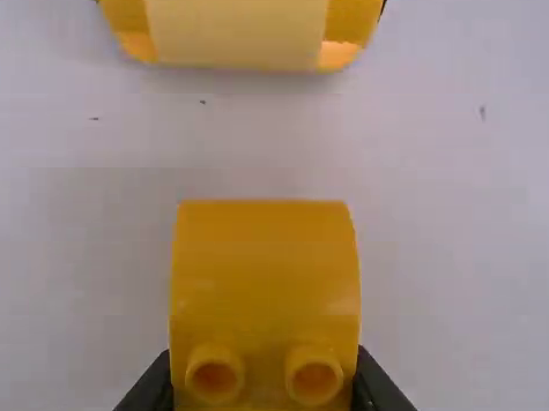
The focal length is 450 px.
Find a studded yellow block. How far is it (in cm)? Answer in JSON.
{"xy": [265, 320], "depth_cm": 7.8}
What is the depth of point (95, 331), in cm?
12.8
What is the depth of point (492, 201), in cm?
12.1
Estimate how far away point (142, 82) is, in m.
0.116
